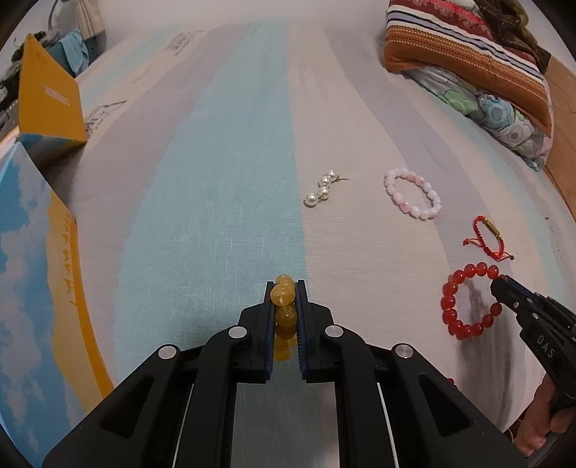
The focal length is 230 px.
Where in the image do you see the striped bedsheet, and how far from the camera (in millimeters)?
[219, 185], 199 millimeters

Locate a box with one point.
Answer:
[46, 104]

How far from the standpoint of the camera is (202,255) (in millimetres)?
162

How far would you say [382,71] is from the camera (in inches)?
20.61

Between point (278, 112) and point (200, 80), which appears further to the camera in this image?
point (200, 80)

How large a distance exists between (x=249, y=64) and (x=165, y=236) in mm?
460

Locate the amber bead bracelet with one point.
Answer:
[283,294]

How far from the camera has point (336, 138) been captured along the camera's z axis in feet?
0.87

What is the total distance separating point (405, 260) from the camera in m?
0.18

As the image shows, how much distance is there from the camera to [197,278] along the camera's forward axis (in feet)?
0.50

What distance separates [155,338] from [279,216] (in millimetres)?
136

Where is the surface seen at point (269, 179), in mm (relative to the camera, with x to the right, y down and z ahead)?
(-17, -52, 210)

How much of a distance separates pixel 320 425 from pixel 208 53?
0.76m

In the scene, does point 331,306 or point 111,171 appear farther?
point 111,171

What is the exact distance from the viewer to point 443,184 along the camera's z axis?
0.823 feet

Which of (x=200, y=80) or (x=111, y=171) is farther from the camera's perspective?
(x=200, y=80)

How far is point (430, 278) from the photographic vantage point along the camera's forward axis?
0.17 meters

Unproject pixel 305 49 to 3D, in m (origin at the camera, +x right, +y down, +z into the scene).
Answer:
(0.055, -0.552, 0.512)

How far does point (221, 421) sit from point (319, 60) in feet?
2.19

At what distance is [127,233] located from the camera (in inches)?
6.38
